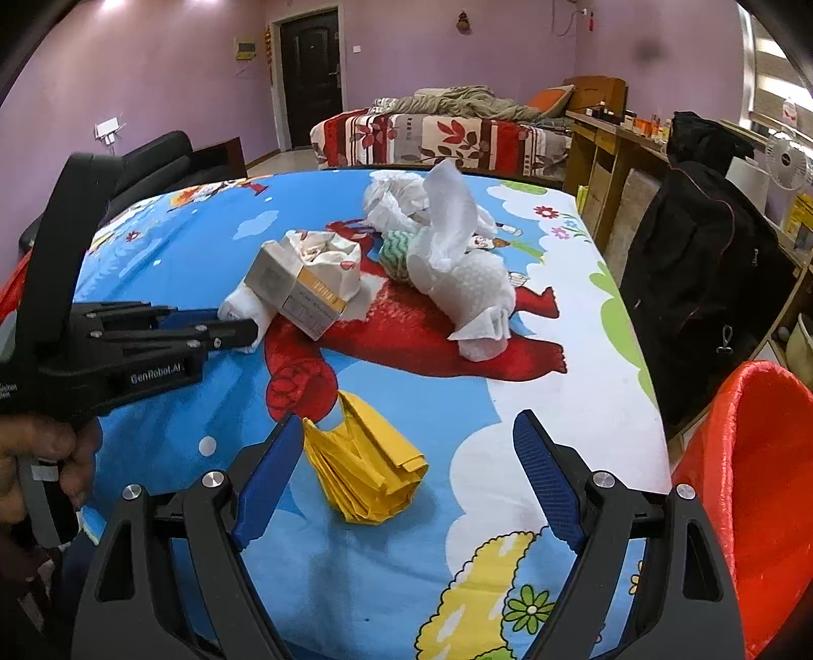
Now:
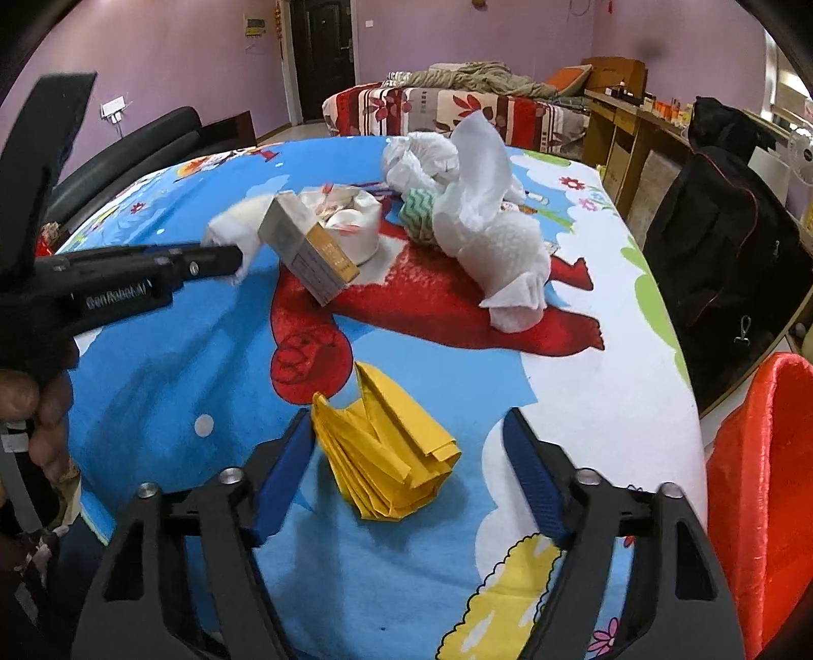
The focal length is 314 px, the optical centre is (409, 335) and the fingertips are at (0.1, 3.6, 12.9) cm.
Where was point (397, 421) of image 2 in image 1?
[374, 439]
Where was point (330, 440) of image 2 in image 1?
[317, 457]
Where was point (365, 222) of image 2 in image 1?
[349, 261]
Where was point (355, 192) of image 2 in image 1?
[330, 237]
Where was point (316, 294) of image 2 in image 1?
[307, 329]
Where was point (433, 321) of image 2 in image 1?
[408, 353]
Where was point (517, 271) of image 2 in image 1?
[482, 306]
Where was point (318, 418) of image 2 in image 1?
[308, 438]
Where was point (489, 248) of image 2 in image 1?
[456, 287]
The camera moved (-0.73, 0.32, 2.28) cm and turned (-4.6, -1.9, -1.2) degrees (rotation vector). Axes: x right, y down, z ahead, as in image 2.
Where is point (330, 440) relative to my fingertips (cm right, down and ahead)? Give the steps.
Match in image 1: (317, 457)
Lens distortion: too large to triangulate
Depth by eye: about 10.9 cm
Right of the camera: about -2.9 cm
Down from the camera: about 3.9 cm
From the fingertips = (right, down, depth) - fingertips = (-2.9, 3.9, 10.9) - (0.1, 3.6, 12.9) = (-3.0, 0.3, -2.0) cm
Is that point where the fingertips would close? maybe
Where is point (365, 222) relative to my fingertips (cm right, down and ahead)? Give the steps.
Match in image 1: (349, 261)
Lens distortion: too large to triangulate
Depth by eye: about 19.4 cm
Right of the camera: about -2.8 cm
Down from the camera: about -7.3 cm
From the fingertips = (right, down, depth) - fingertips = (-2.8, -7.3, 19.4) - (0.1, 3.6, 12.9) = (-2.9, -10.9, 6.5) cm
Is that point where the fingertips would close? no
